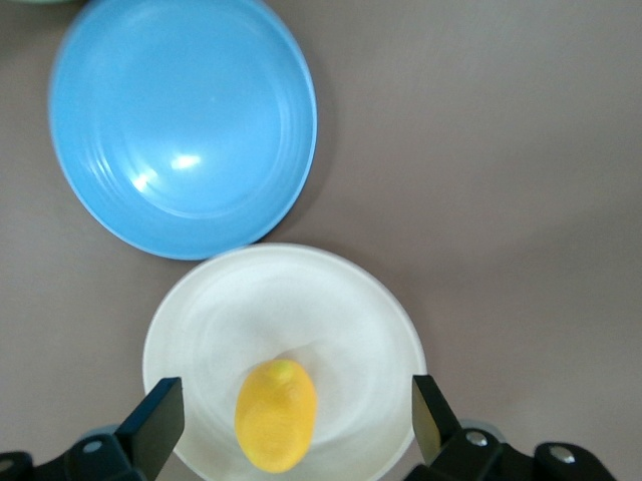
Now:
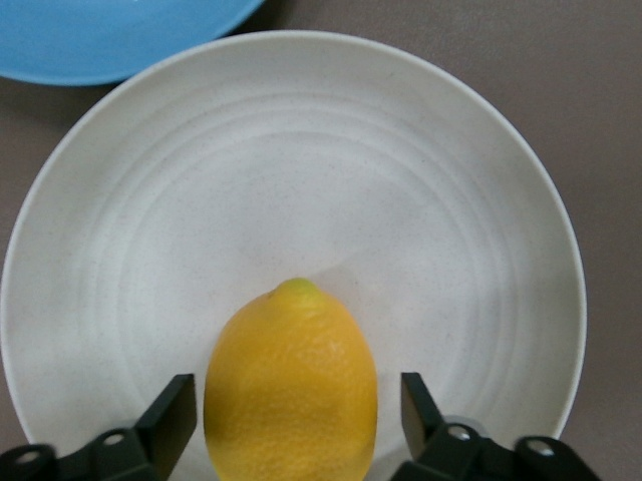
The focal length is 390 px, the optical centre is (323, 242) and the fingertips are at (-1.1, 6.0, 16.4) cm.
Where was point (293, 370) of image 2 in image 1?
[274, 406]
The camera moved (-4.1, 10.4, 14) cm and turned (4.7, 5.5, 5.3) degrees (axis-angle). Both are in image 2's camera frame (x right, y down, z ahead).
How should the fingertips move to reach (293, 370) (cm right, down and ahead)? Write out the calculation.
In image 1: (274, 406)
Lens distortion: small
With the camera's turn undone = (274, 406) rotated by (-4.7, -5.5, -5.3) degrees = (251, 454)
Disparity in y = 454 - 370 = 84 px
Pixels from centre = 454 - 242 = 212 px
Depth = (focal length * move down - pixels from centre * move ahead) / disparity = (390 * 10.4 - 212 * 14) / 84 = (4056 - 2968) / 84 = 1088 / 84 = 13.0 cm
Right of the camera = (x - centre x) * depth / focal length = (293 - 323) * 13.0 / 390 = -1.0 cm
Down from the camera = (y - centre y) * depth / focal length = (370 - 242) * 13.0 / 390 = 4.3 cm
From the fingertips = (right, down, depth) - fingertips = (-1.0, 4.3, 13.0) - (-1.1, 6.0, 16.4) = (0.1, -1.7, -3.4) cm
Would the fingertips close on that exact spot? no
